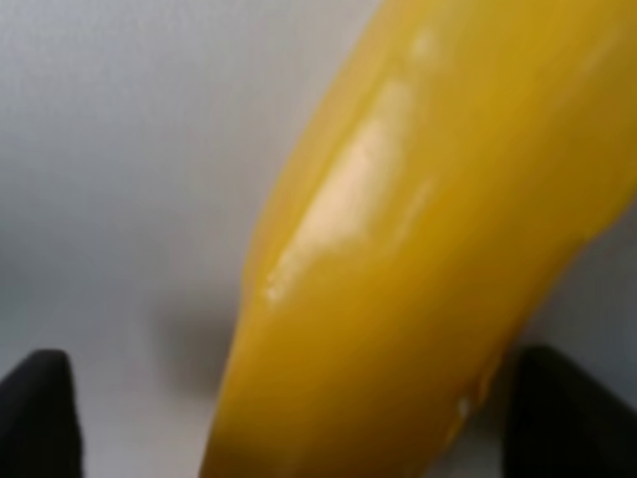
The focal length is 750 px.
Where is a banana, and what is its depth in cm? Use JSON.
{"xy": [485, 130], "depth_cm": 8.2}
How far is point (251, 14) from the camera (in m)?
0.109
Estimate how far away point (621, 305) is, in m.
0.117
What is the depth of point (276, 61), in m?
0.112
